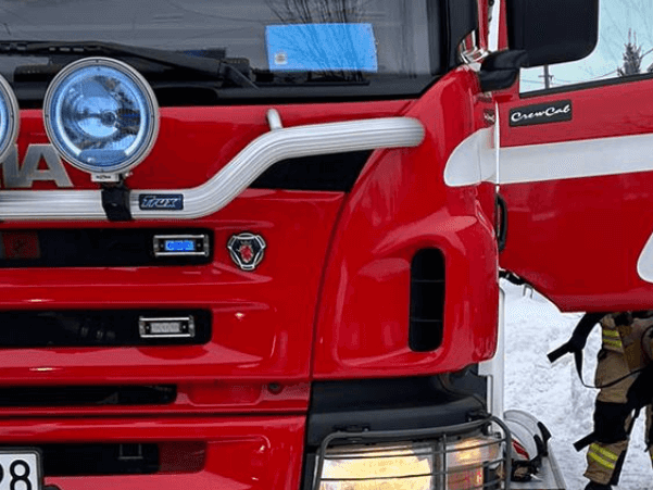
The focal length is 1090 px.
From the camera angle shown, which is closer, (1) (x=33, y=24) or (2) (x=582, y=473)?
(1) (x=33, y=24)

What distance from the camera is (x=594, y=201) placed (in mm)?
4277

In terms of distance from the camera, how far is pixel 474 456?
2.69m

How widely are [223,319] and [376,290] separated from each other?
1.21ft

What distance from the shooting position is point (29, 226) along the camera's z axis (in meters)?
2.64

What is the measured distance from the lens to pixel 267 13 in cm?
281

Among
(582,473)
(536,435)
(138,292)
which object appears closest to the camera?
(138,292)

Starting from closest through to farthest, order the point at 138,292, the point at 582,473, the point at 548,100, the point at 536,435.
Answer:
the point at 138,292 < the point at 548,100 < the point at 536,435 < the point at 582,473

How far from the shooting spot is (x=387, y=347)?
8.60 feet

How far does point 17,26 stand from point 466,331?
1338mm

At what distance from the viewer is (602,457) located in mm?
6035

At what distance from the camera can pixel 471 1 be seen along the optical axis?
9.61 ft

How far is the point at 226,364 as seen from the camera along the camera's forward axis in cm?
262

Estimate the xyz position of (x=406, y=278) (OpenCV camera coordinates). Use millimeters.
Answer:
(195, 81, 2640)

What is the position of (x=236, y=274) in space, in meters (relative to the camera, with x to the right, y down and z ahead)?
(-0.21, 0.07, 2.64)

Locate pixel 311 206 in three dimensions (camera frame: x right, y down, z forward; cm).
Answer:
(-3, -9, 263)

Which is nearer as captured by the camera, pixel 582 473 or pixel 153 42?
pixel 153 42

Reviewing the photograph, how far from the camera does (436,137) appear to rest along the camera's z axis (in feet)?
8.87

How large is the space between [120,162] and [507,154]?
2347mm

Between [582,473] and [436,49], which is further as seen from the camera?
[582,473]

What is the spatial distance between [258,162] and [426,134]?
43cm

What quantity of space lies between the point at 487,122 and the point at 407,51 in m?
0.58

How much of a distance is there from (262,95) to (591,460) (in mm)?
4105
